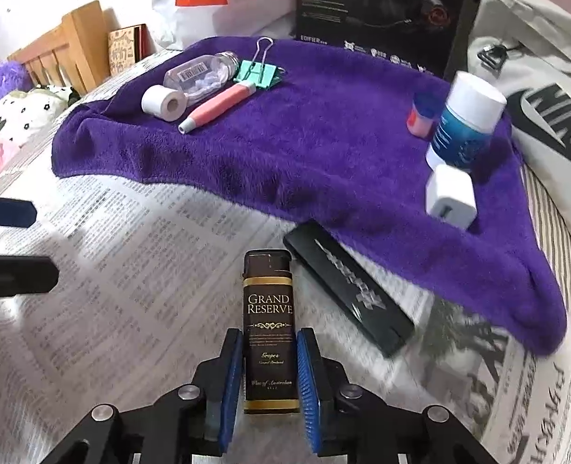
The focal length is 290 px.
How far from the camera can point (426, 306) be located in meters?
0.13

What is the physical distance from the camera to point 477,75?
23.7 centimetres

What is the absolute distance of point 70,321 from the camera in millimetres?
119

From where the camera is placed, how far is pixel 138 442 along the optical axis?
5.5cm

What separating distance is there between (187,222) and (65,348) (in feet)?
0.33

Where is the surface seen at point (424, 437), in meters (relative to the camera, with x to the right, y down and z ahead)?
(0.040, 0.055, 0.057)

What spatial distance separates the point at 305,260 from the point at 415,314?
0.06m

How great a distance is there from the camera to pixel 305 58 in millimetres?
266

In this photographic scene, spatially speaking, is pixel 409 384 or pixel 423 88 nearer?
pixel 409 384

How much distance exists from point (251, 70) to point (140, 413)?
11.15 inches

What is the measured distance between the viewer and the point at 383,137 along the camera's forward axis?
0.677 feet

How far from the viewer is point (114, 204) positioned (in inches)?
6.77

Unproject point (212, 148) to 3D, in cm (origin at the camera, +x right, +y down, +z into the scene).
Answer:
(-3.8, -4.5, 14.3)

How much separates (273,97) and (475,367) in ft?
0.82

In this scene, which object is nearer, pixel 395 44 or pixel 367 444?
pixel 367 444

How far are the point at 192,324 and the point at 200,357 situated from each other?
17 mm

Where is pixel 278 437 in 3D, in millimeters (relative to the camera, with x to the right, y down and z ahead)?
(-2, 84, 95)

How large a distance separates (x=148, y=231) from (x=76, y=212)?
0.07m

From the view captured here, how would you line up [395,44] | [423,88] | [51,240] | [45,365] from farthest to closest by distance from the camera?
[395,44]
[423,88]
[51,240]
[45,365]

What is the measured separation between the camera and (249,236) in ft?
0.51

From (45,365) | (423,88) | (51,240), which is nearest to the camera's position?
(45,365)

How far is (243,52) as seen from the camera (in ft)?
0.92
